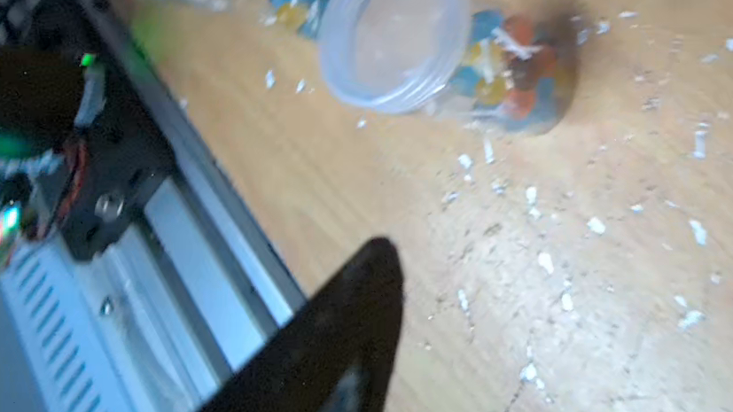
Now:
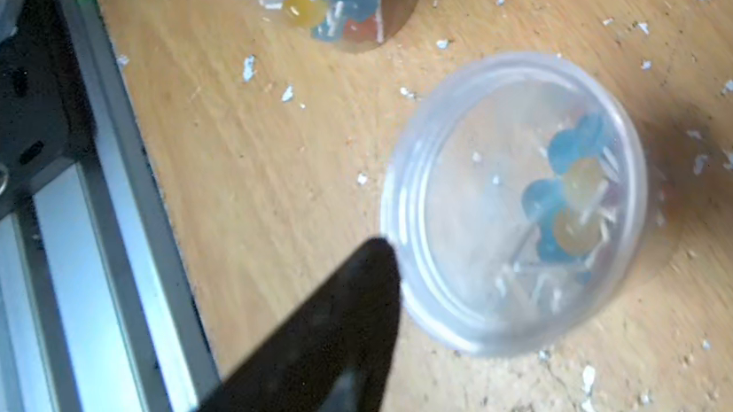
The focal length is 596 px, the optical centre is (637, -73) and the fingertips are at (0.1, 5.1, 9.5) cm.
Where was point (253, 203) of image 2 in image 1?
[292, 164]
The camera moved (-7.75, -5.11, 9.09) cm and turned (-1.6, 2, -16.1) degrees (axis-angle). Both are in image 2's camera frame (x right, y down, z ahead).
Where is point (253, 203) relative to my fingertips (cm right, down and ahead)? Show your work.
Match in image 1: (292, 164)
Lens distortion: small
With the camera's turn undone = (292, 164) rotated by (1.6, -2, 16.1) degrees = (216, 41)
Parallax in y = 41 - 203 = -162 px
Pixels from centre = 41 - (-73) = 114 px
Depth = (focal length · move down - pixels from centre · move ahead) / parallax = (596 · (-5.11) - 114 · 9.09) / (-162) = (-3045.56 - 1036.26) / (-162) = -4081.82 / (-162) = 25.2 cm
Right of the camera ≈ -16.3 cm
Down from the camera ≈ 10.9 cm
Offset = (right, down, depth) - fingertips = (-16.3, 10.9, 25.2) - (0.1, 5.1, 9.5) = (-16.4, 5.8, 15.7) cm
Between the fingers? no
